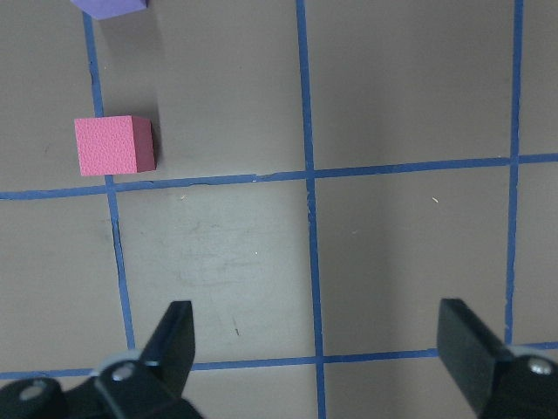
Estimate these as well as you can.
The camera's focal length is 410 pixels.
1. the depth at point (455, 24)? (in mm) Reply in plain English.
Relative to the camera, point (455, 24) sits at a depth of 452 millimeters.
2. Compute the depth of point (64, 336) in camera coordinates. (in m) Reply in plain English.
Measured from the camera, point (64, 336) is 0.521 meters away.
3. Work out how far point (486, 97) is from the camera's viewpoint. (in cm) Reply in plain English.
Point (486, 97) appears at a camera distance of 46.5 centimeters.
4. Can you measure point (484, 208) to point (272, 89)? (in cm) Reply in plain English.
The direct distance between point (484, 208) and point (272, 89) works out to 28.7 centimeters.
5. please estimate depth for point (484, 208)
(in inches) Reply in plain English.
Point (484, 208) has a depth from the camera of 19.2 inches.
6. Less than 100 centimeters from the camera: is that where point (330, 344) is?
yes
